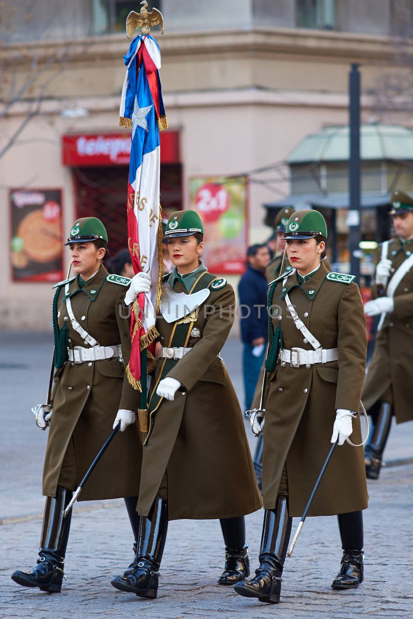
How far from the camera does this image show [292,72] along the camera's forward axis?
45.7 m

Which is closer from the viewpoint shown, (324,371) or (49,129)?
(324,371)

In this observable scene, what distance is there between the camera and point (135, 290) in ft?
37.4

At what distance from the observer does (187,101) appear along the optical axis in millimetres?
45187

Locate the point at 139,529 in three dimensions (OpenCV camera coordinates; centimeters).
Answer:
(-34, 111, 1099)

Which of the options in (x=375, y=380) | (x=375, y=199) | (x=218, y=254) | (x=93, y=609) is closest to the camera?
(x=93, y=609)

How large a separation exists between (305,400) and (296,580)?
44.1 inches

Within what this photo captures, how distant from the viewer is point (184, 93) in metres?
45.4

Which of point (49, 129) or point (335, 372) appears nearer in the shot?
point (335, 372)

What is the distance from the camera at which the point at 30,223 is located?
1945 inches

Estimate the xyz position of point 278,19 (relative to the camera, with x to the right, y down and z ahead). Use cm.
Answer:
(151, -604, 4528)

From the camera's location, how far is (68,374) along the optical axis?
39.4 feet

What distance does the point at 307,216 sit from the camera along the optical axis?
448 inches

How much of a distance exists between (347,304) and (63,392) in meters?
1.80

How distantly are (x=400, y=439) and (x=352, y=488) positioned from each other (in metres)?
11.2

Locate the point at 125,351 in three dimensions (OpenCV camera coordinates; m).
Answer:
(-0.43, 0.22, 11.59)

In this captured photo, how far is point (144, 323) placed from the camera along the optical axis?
37.4 ft

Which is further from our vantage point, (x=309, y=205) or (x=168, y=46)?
(x=168, y=46)

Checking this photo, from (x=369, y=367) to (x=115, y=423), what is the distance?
676cm

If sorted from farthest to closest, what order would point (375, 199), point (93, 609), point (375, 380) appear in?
point (375, 199)
point (375, 380)
point (93, 609)

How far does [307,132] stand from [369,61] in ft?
9.99

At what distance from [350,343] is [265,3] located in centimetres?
3426

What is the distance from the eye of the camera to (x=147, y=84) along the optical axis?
1194 cm
